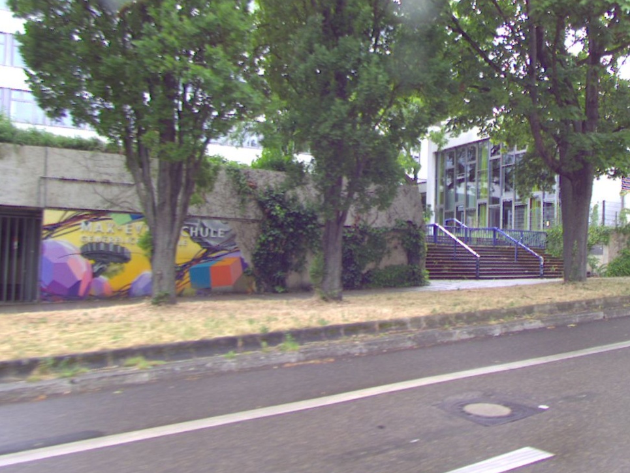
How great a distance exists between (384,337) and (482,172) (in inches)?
1760

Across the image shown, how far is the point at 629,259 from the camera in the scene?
28.1 m

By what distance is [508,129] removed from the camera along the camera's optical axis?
78.5 feet

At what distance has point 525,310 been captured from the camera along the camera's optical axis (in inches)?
461

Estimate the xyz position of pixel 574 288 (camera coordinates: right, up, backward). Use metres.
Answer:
(6.11, -1.18, -14.71)

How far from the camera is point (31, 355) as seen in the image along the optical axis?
7364mm

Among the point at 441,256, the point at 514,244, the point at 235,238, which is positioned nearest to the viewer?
the point at 235,238

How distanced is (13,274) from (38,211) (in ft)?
6.40

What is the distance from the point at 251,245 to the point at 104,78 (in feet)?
27.3

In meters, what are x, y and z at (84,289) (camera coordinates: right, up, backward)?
(-5.96, -1.33, -17.78)

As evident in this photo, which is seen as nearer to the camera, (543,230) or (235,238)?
(235,238)

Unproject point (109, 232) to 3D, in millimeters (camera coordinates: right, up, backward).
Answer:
(-5442, 93, -18087)

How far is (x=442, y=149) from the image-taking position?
49.9 m

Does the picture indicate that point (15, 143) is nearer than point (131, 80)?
No

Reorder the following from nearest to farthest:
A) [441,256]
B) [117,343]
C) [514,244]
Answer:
[117,343], [441,256], [514,244]

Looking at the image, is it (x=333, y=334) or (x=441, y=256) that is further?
(x=441, y=256)

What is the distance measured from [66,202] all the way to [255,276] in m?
5.48

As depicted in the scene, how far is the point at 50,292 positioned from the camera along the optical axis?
686 inches

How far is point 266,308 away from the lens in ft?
38.4

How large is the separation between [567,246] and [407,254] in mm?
6216

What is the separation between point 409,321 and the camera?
1016 centimetres

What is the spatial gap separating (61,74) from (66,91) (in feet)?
4.15

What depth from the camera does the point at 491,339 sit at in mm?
9658
